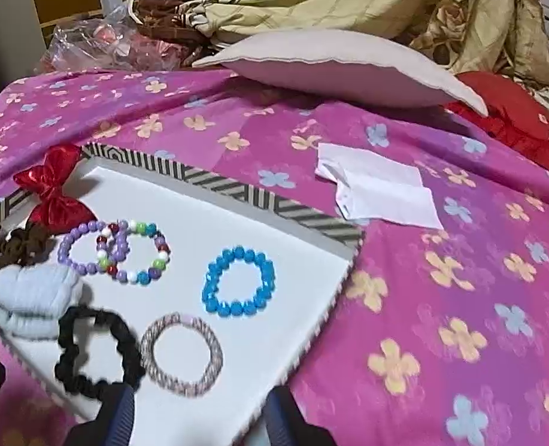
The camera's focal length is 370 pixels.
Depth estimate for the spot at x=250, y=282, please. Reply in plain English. That's 28.1 cm.
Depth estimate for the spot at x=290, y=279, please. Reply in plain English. That's 28.6 cm.
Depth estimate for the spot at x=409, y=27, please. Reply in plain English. That's 81.9 cm.
